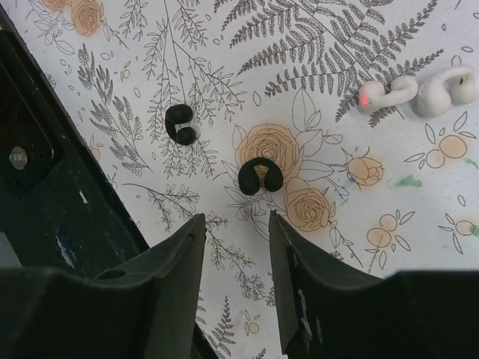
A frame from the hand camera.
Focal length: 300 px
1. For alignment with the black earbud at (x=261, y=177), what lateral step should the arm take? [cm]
right 1.5 cm
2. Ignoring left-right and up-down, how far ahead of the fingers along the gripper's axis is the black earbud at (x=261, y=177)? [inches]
1.6 in
